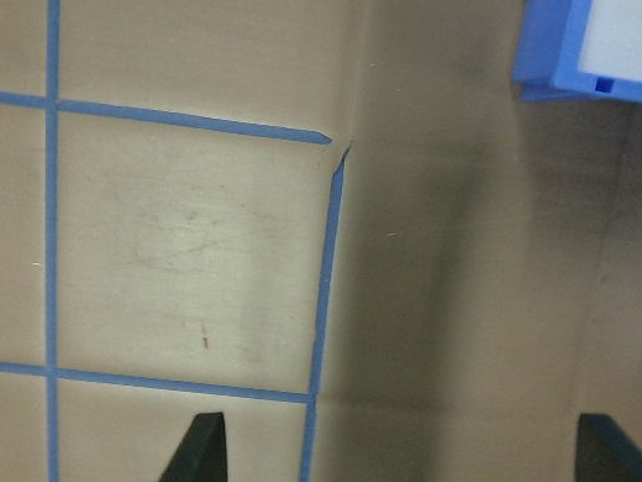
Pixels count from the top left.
The spot at pixel [363, 79] or the spot at pixel [398, 465], farther from camera? Tell me briefly. Answer: The farther one is the spot at pixel [398, 465].
Could you tell me how far apart the spot at pixel [252, 110] and the spot at pixel [337, 297] really are (mm)? Tell me briefly. Answer: I'd say 176 mm.
Looking at this photo, what's the depth of the spot at pixel [278, 145] (mm)? Tell me briefly. Answer: Maybe 480 mm.
Find the distance between the spot at pixel [252, 110] and the camera. In mm, please. Tell me briefly. Answer: Looks like 474 mm.
How far is the spot at pixel [157, 164] from me, looking through this camera (mm)? Tell me briefly. Answer: Roughly 487 mm from the viewpoint.
What's the range from the camera to the spot at pixel [337, 297] (mm)? Tell me briefly. Answer: Depth: 507 mm.
From the spot at pixel [278, 145], how far is the spot at pixel [398, 465] (mm)? Tell me briefly. Answer: My estimate is 319 mm.
How far does the camera sit from the spot at pixel [458, 20] (mm)? Tell me briefly. Answer: The depth is 453 mm.
